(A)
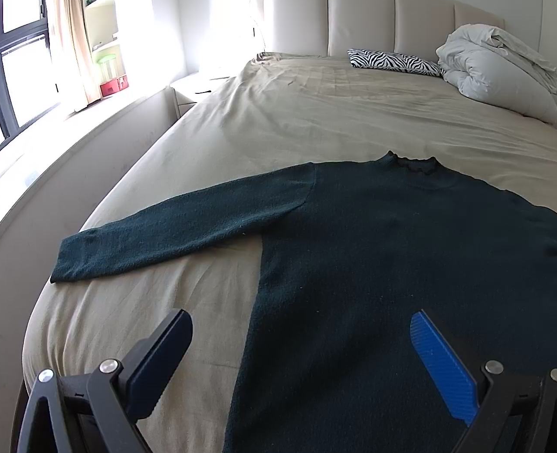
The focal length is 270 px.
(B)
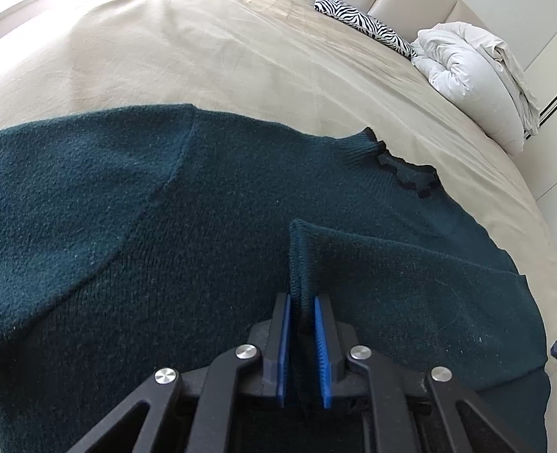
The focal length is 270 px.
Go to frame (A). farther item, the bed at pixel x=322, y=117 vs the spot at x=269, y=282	The bed at pixel x=322, y=117.
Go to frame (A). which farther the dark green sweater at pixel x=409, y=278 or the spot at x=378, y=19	The spot at x=378, y=19.
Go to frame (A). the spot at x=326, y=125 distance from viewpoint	59.6 centimeters.
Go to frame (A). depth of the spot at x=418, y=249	29.5 centimeters.
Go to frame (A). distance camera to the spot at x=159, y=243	33.5 centimeters.
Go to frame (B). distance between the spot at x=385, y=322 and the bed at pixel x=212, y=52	29.4 centimeters.
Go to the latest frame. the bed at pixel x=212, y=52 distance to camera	23.7 centimeters.
